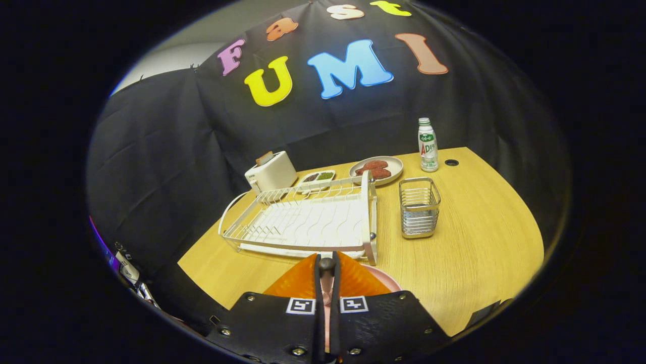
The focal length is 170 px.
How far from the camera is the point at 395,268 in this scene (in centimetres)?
23.7

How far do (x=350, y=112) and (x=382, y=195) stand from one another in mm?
454

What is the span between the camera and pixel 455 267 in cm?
17.8

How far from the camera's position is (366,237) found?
0.219 meters

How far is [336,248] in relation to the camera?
23.2 cm

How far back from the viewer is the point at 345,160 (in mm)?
782

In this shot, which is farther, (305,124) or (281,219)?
(305,124)

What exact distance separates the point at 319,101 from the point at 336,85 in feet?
0.394

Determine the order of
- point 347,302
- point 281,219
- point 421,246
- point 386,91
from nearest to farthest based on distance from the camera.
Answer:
point 347,302
point 421,246
point 281,219
point 386,91

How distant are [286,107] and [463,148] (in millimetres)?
876

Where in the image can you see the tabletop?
[469,243]

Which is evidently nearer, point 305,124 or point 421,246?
point 421,246

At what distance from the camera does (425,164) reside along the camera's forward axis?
0.466 meters

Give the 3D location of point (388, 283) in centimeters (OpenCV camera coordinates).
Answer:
(9.2, 16.3, 19.7)

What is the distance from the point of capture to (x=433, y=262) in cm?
21.3

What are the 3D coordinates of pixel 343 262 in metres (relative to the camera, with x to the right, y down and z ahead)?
(0.012, 0.066, 0.119)

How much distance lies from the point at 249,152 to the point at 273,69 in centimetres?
58.8

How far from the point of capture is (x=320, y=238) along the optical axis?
36.2 centimetres
